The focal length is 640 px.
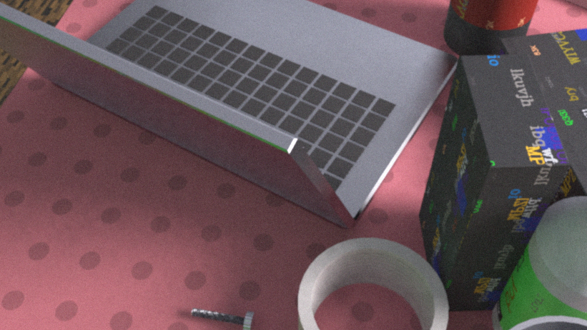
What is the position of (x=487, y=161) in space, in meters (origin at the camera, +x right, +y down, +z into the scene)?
(0.096, -0.002, 0.313)

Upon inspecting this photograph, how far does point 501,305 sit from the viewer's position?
1.356 ft

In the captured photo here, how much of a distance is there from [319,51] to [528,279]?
30.2cm

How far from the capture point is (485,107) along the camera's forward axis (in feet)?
1.094

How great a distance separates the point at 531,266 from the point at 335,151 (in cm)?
19.6

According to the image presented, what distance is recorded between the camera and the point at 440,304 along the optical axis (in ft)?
1.281

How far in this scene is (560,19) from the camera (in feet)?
2.064

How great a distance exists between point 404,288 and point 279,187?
4.36 inches

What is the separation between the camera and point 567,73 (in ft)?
1.633

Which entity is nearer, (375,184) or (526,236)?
(526,236)

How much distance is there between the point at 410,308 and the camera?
44.1cm

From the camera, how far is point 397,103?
545mm

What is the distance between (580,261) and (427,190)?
0.138 meters

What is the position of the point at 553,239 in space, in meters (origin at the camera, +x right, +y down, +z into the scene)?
(0.140, 0.040, 0.342)

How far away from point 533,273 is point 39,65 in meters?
0.382

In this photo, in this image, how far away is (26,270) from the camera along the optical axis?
0.464 meters

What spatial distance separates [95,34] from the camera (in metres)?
0.605

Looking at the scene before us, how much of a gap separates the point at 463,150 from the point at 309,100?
0.213 metres

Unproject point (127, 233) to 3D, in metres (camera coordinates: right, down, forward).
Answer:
(-0.125, 0.052, 0.482)
